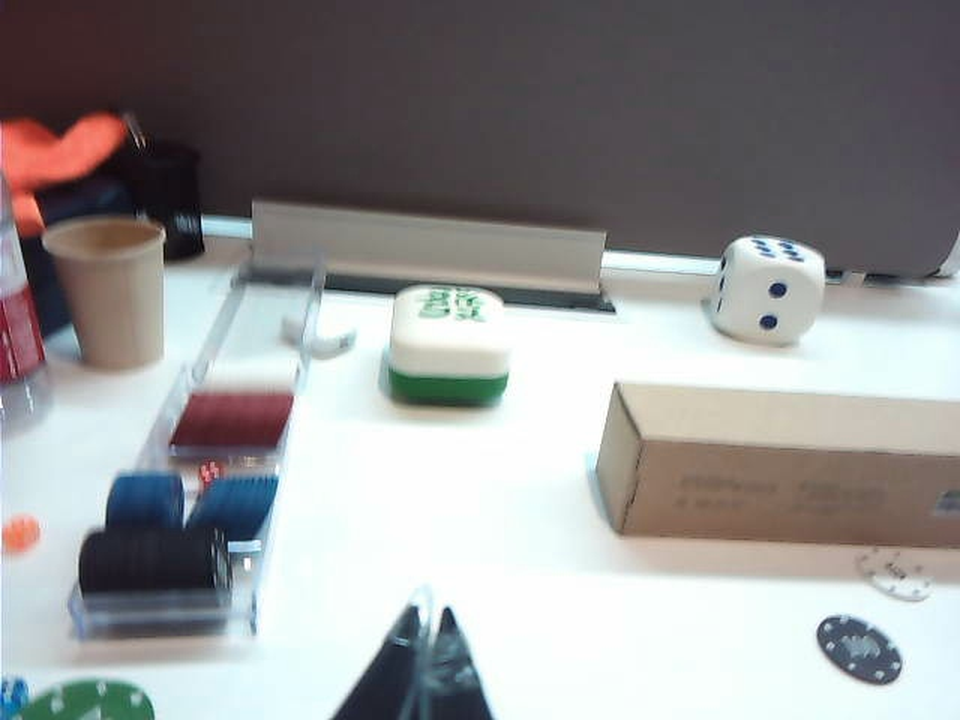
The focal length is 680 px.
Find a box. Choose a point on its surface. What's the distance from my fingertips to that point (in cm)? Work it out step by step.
Where the fingertips would meet: pixel (426, 634), depth ≈ 9.5 cm
Box: pixel (698, 461), depth ≈ 36.3 cm
Forward = object depth - fingertip depth = 36.3 - 9.5 = 26.8 cm
Right of the fingertips ≈ 11.9 cm
Down from the fingertips ≈ 1.5 cm
Distance = √(forward² + right² + down²) = √(26.8² + 11.9² + 1.5²) = 29.4 cm
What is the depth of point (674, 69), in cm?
67.6
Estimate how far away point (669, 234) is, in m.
0.765
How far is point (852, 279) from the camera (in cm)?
81.0
